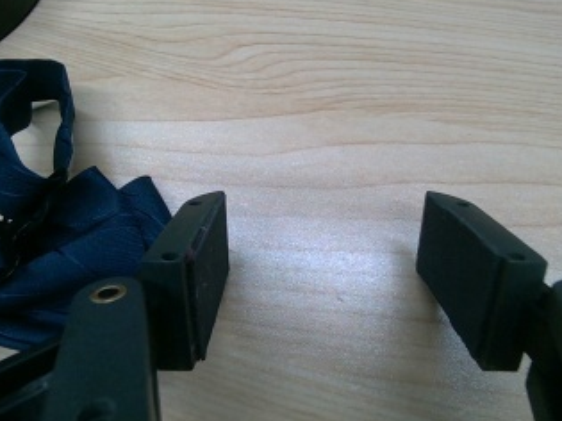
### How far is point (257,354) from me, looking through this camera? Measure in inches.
I'd say 3.9in.

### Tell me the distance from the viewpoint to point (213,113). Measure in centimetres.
It's about 13.6cm away.

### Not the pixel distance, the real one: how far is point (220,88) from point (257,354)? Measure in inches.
~3.7in

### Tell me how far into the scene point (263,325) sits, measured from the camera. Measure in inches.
It's about 4.0in away.

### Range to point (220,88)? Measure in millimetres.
Its depth is about 142mm.

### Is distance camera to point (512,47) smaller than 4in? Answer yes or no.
No

